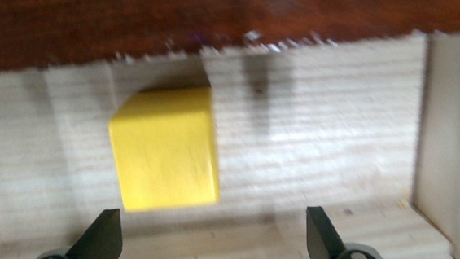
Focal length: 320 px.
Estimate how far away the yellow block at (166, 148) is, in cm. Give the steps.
True size: about 4.9 cm
Endpoints: (112, 153), (215, 144)
Size in pixels = sqrt((215 - 112)^2 + (153 - 144)^2) = 103 px
Depth = focal length * true size / size in pixels = 320 * 4.9 / 103 = 15.2 cm
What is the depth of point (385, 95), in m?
0.207
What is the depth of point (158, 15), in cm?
10.6
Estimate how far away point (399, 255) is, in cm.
19.6
